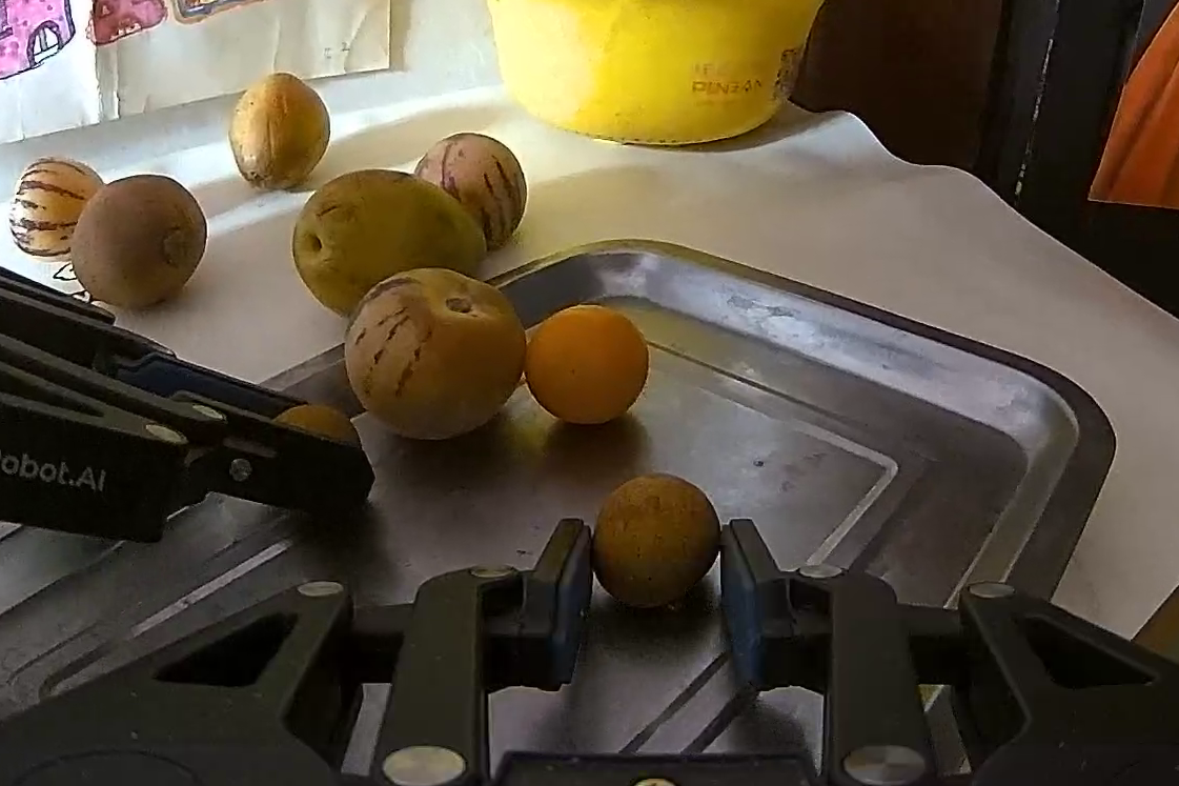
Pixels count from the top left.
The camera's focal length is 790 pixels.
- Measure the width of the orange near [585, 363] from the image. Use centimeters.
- About 3.2 centimeters.
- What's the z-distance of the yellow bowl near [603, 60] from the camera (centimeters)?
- Around 35.6 centimeters.
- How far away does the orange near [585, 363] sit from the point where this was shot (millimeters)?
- Depth: 202 millimeters.
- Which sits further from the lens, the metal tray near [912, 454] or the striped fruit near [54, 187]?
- The farther one is the striped fruit.
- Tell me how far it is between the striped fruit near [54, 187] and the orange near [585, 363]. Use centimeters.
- It comes to 26.4 centimeters.
